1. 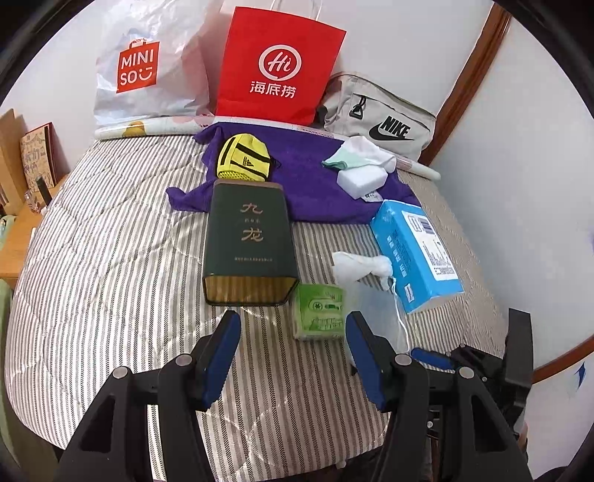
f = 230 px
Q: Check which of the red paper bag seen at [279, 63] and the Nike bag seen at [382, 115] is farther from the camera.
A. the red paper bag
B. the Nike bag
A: B
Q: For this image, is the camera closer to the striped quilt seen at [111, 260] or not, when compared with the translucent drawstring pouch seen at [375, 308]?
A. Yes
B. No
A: A
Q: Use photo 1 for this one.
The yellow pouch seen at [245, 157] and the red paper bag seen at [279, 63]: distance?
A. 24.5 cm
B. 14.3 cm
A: A
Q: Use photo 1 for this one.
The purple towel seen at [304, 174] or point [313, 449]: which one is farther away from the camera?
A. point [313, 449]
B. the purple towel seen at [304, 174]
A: B
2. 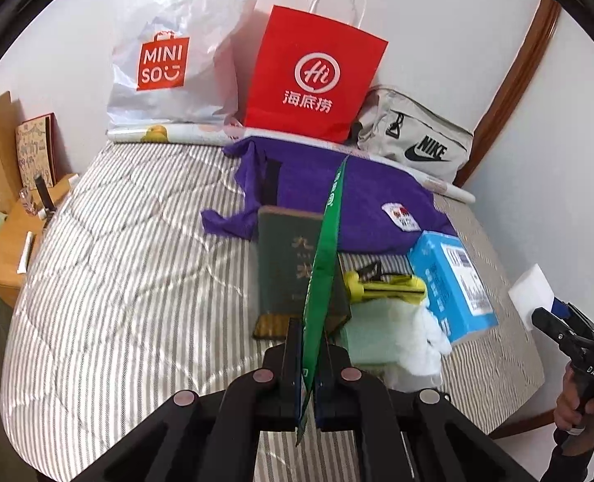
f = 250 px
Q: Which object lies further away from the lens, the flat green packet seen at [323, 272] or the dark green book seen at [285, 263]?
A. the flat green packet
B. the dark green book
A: B
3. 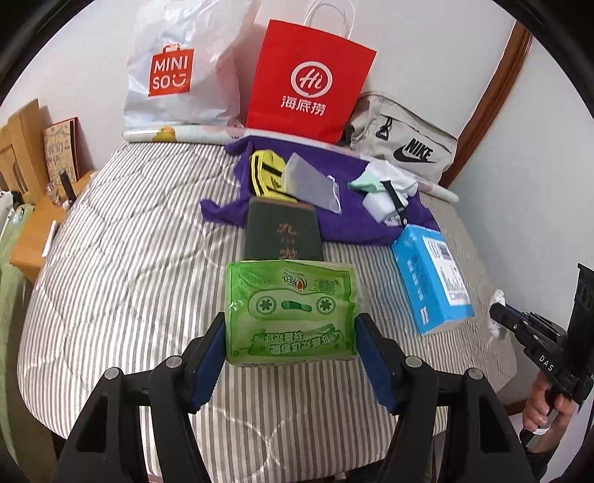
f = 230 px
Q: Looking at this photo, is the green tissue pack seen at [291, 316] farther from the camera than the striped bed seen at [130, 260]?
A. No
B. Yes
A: A
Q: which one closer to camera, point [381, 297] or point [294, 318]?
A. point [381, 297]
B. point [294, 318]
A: B
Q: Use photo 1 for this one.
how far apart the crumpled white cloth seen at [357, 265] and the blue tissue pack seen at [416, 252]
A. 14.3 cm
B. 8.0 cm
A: B
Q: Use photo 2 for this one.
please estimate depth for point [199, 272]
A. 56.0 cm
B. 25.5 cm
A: B
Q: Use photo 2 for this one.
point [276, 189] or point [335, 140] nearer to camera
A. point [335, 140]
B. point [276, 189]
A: B
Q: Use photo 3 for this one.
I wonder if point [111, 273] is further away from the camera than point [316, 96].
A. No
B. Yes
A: A
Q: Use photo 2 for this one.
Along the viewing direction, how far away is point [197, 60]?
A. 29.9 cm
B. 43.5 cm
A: A
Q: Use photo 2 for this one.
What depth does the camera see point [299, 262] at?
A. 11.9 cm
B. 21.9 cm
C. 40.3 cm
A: B
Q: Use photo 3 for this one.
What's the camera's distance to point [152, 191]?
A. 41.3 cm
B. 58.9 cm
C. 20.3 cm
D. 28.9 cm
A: D
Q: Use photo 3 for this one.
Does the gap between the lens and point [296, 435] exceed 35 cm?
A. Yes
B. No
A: B
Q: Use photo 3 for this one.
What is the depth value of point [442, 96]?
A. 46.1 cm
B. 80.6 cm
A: A
